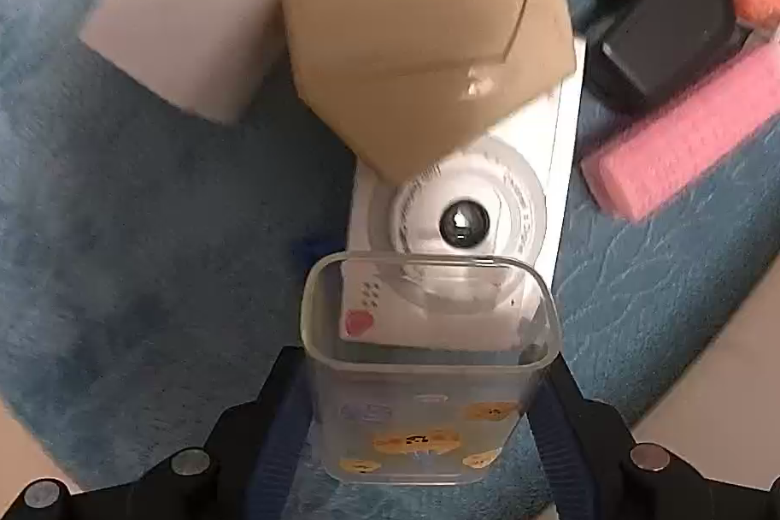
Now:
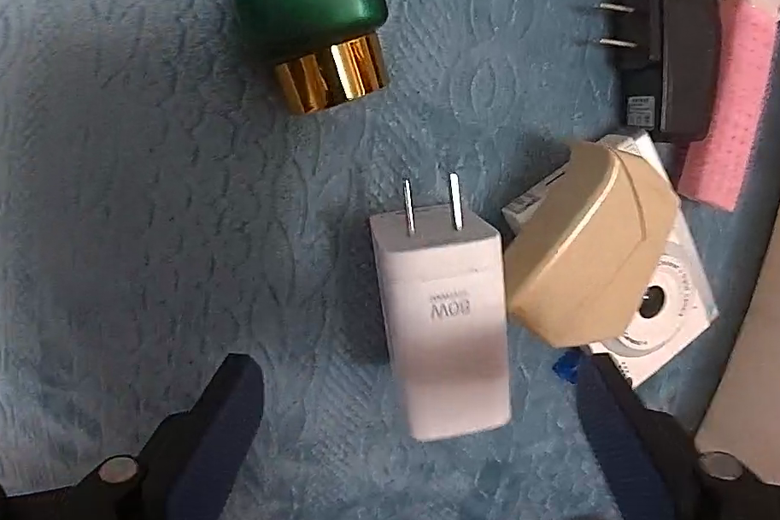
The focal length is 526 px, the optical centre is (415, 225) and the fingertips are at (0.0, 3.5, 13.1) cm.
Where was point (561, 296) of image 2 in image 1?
[352, 27]
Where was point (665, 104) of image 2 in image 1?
[623, 27]
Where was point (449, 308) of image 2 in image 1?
out of view
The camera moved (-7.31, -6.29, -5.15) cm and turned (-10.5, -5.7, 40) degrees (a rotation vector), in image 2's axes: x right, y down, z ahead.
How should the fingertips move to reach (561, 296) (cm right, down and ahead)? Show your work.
Same point in image 1: (352, 27)
Lens distortion: small
With the camera's turn undone = (352, 27) rotated by (10.5, 5.7, -40) degrees = (246, -2)
Disparity in x = 246 - 561 = -315 px
Pixels from centre = 246 - 415 = -169 px
Depth = (focal length * move right - pixels from centre * move ahead) / disparity = (526 * (-7.31) - (-169) * (-5.15)) / (-315) = (-3845.06 - 870.35) / (-315) = -4715.41 / (-315) = 15.0 cm
Right of the camera ≈ 4.3 cm
Down from the camera ≈ 2.1 cm
Offset = (right, down, depth) - fingertips = (4.3, 2.1, 15.0) - (0.0, 3.5, 13.1) = (4.3, -1.4, 1.9) cm
Between the fingers? no
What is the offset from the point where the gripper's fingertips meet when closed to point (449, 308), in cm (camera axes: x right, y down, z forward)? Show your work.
Same point in image 1: out of view, so can't triangulate
Estimated depth ≈ 13.4 cm
Right of the camera = (x - centre x) * depth / focal length = (449 - 415) * 13.4 / 526 = 0.9 cm
Down from the camera = (y - centre y) * depth / focal length = (308 - 225) * 13.4 / 526 = 2.1 cm
Offset = (right, down, depth) - fingertips = (0.9, 2.1, 13.4) - (0.0, 3.5, 13.1) = (0.9, -1.4, 0.3) cm
Between the fingers? maybe
